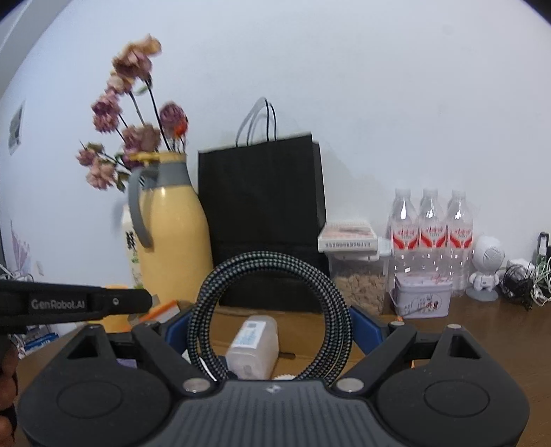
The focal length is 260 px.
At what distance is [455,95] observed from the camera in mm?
432

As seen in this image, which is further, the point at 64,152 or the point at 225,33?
the point at 64,152

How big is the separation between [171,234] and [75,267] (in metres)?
0.915

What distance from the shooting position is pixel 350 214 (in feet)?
1.799

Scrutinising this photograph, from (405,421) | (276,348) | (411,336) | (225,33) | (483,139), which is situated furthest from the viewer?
(225,33)

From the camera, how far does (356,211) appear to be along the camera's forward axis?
543 mm

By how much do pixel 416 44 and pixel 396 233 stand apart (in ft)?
1.500

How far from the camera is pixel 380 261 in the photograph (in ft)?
1.341

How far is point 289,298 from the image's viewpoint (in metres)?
0.479

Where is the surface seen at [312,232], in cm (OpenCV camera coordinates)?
(6.4, 1.5, 45.3)

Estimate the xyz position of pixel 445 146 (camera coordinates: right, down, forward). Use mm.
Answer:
(363, -176, 460)

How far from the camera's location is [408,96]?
47.0cm

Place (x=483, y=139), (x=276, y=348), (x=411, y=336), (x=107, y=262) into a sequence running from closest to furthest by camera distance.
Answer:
(x=411, y=336)
(x=276, y=348)
(x=483, y=139)
(x=107, y=262)

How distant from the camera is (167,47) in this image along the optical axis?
628 millimetres

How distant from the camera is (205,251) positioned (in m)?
0.443

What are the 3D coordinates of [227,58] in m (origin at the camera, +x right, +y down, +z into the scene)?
(-0.124, -0.438, 0.580)

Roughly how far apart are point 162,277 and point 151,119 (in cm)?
52.2

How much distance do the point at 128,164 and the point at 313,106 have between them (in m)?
0.413

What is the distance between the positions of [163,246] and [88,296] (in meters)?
0.311

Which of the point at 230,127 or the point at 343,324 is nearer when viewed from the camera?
the point at 343,324

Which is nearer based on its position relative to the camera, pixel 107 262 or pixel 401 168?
pixel 401 168

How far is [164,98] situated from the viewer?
65.1 centimetres

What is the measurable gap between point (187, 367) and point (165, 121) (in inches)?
18.95
